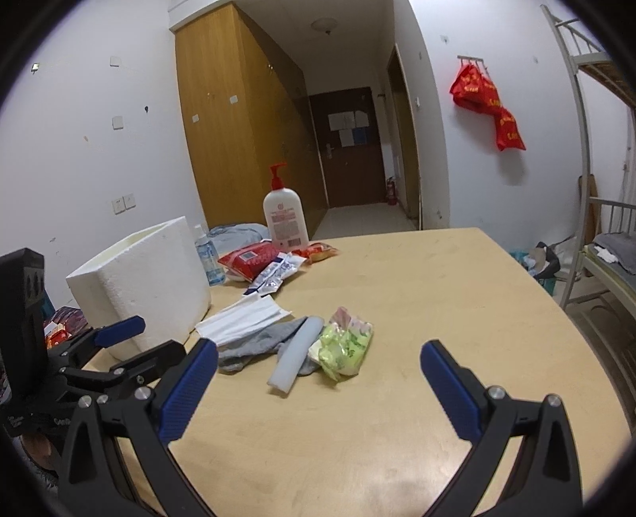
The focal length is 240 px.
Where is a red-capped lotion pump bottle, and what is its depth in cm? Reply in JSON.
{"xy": [284, 214], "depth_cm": 49.4}
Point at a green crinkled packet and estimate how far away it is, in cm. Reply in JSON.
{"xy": [346, 346], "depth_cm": 22.8}
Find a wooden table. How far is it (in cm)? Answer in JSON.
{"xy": [437, 298], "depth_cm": 30.7}
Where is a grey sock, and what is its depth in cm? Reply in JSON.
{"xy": [258, 341], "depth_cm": 28.3}
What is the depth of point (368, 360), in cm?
24.0
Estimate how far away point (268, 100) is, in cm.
176.1
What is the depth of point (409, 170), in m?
2.674
